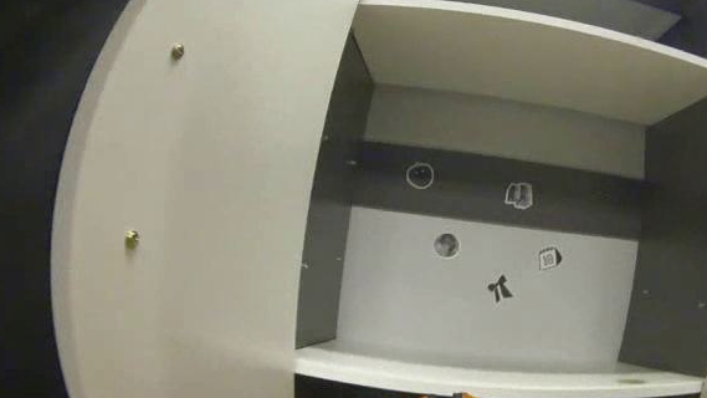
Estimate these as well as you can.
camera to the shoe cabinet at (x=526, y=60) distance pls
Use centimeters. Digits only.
40

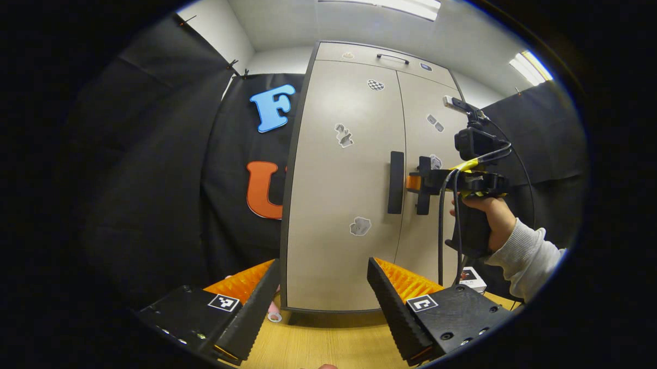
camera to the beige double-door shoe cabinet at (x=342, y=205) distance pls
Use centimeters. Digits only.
34

